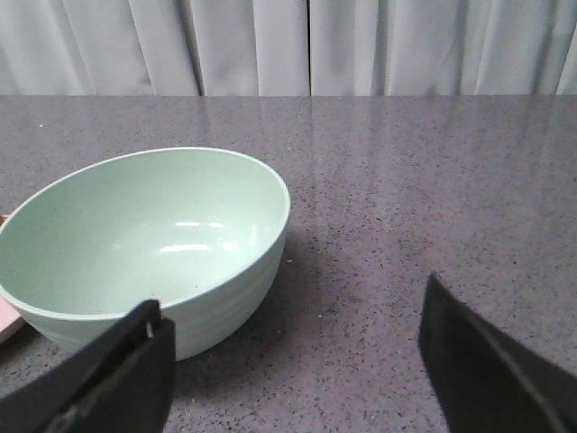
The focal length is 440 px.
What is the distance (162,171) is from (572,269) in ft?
1.180

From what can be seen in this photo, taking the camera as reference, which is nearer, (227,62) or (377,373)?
(377,373)

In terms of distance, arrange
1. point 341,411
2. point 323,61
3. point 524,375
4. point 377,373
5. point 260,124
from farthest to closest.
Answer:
point 323,61 > point 260,124 > point 377,373 > point 341,411 > point 524,375

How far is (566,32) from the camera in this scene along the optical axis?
2.141 ft

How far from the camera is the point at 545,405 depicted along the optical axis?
66 mm

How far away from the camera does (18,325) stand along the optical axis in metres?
0.333

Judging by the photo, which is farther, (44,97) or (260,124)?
(44,97)

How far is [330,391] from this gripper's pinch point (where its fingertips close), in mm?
201

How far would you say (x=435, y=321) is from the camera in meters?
0.104

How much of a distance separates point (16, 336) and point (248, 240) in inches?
7.61

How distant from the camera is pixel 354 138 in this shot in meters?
0.613

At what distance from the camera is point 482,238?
0.416 metres

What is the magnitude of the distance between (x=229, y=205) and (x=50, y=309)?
15.7cm

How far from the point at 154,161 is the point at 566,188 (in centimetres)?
42.5

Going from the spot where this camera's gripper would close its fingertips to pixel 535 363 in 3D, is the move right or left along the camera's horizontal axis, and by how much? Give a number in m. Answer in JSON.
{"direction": "right", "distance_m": 0.041}

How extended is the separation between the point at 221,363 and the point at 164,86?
59.9 centimetres

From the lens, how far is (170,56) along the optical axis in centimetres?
75.7

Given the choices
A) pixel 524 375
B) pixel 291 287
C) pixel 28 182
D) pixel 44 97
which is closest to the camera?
pixel 524 375

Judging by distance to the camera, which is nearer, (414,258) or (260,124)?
(414,258)

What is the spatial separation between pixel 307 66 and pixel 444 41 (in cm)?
21.3

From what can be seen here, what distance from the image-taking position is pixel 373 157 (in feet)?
1.853

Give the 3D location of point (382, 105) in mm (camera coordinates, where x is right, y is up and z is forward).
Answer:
(154, 160, 706)

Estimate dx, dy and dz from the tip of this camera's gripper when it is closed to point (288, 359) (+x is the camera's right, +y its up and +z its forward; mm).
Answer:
(-1, -77, 201)

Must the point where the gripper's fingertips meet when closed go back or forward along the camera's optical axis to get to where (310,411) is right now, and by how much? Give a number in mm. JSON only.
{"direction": "forward", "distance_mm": 167}

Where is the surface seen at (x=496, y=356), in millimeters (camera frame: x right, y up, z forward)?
(38, -27, 81)

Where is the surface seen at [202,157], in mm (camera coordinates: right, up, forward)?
(-73, 43, 389)

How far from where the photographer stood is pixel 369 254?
16.02 inches
